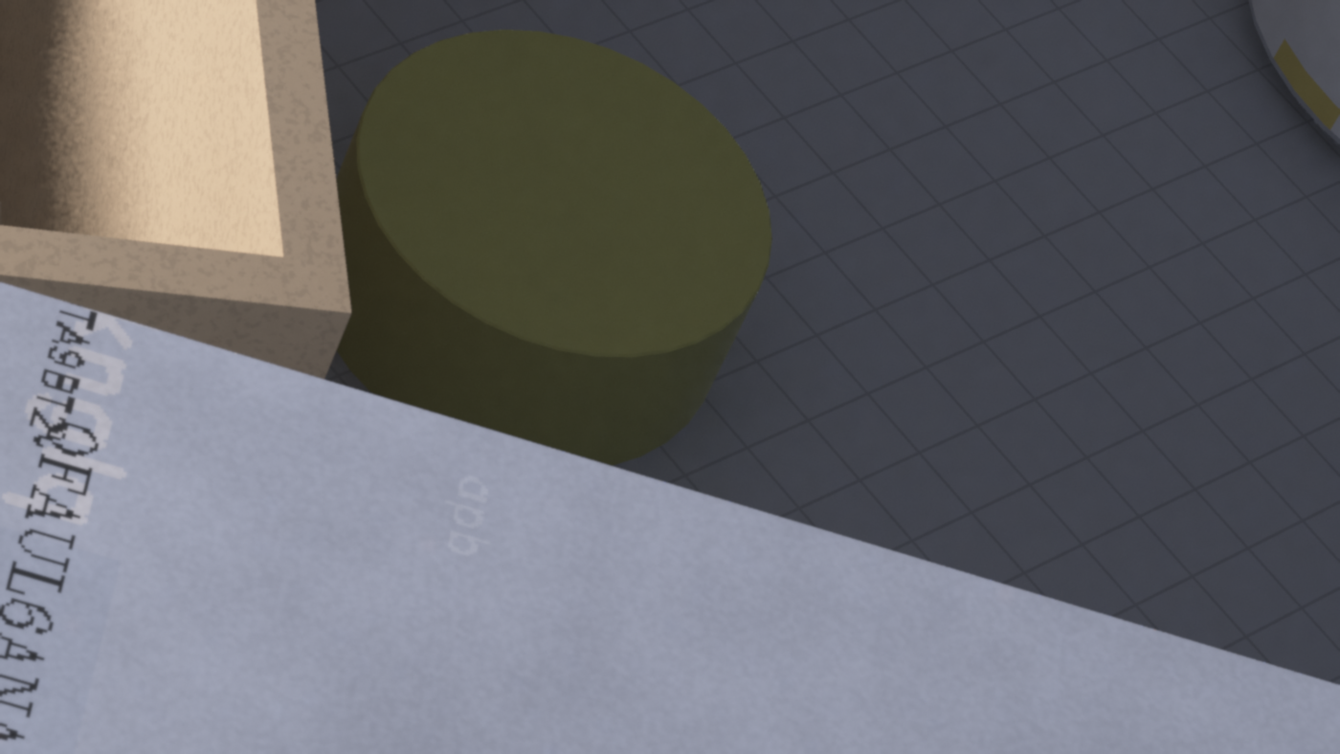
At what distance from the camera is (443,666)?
47.5cm

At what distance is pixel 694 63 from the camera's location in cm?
77.1

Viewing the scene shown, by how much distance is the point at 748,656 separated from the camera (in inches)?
19.19

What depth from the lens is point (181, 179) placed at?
602 mm

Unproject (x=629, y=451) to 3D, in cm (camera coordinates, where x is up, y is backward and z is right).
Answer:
(-1.0, -71.2, -0.6)

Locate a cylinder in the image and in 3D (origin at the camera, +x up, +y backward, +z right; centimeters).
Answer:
[547,242], at (1.8, -70.1, -1.7)

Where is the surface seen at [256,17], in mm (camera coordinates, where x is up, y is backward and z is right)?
(40, -575, -46)

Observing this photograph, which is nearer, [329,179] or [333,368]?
[329,179]

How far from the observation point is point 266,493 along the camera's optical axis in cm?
48.2

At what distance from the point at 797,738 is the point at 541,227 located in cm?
22.8

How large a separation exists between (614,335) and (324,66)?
0.08 meters

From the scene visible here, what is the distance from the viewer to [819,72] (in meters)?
0.78

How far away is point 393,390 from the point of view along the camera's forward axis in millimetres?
704

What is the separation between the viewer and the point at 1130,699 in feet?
1.64

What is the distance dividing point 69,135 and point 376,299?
0.178ft

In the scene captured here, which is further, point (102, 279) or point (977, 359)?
point (977, 359)

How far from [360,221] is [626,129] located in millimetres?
44

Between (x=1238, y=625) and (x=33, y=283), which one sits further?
(x=1238, y=625)
